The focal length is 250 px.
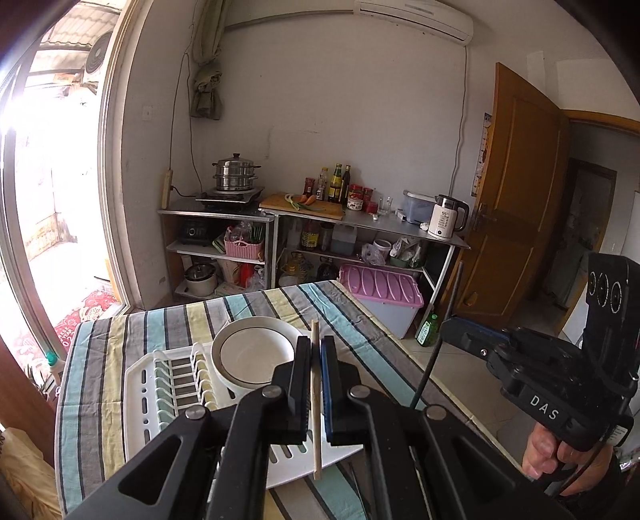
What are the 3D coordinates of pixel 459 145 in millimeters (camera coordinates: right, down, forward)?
(1004, -950, 1328)

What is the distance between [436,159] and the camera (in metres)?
1.405

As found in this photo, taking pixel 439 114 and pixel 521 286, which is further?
pixel 521 286

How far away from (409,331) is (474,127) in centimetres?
157.4

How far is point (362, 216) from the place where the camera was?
53.97 inches

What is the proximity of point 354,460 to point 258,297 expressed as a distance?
1.448ft

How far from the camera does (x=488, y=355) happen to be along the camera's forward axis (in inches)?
5.02

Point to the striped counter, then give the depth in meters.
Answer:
(256, 304), 0.586 meters

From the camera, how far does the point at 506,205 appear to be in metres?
1.151

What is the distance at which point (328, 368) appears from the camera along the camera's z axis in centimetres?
9.3

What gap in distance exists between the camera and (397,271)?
1657 millimetres

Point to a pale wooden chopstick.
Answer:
(316, 404)

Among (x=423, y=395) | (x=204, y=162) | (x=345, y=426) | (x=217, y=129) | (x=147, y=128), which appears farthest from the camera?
(x=204, y=162)

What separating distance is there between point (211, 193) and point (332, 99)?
0.983 m

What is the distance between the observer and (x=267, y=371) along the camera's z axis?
0.356 metres

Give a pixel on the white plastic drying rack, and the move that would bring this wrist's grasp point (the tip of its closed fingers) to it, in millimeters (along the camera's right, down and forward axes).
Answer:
(160,384), offset (-264, 142, 196)

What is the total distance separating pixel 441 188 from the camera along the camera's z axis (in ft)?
4.932

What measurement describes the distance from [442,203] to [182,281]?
1.774 m

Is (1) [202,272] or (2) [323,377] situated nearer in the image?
(2) [323,377]

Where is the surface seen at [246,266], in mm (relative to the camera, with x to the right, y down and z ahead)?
(-473, -90, 1606)
